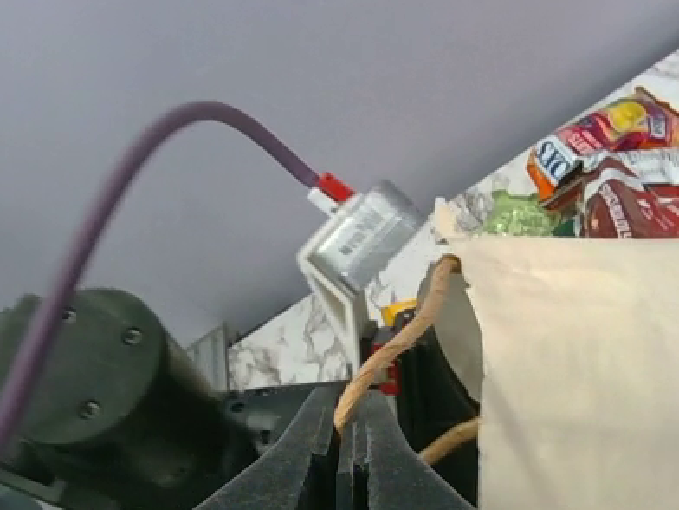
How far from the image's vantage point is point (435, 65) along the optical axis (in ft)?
2.32

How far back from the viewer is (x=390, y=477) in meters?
0.09

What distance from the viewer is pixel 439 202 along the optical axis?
0.77 meters

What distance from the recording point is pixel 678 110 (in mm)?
649

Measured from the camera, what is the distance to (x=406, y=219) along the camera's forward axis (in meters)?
0.26

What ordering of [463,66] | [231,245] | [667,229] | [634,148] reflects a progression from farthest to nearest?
[231,245] → [463,66] → [634,148] → [667,229]

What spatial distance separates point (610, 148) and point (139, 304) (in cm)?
47.6

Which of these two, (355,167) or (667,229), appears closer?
(667,229)

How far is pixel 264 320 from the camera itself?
0.89m

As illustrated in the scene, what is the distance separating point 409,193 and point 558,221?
0.679 ft

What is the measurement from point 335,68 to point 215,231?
0.757 feet

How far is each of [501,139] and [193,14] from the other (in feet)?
1.15

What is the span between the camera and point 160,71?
67.0cm

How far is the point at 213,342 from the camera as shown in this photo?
2.860 feet

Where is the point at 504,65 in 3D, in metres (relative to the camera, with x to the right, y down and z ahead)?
(0.173, -0.196, 0.718)

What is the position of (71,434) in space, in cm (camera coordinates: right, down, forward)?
(-8.4, 5.6, 21.4)

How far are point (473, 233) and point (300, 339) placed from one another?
0.747 feet

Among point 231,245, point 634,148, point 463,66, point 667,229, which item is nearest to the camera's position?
point 667,229

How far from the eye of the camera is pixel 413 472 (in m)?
0.09

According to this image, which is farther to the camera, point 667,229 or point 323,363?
point 323,363

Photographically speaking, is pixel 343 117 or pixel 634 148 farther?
pixel 343 117

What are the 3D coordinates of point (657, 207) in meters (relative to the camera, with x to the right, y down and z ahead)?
(0.219, -0.033, 0.461)

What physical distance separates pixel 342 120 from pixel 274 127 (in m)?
0.07
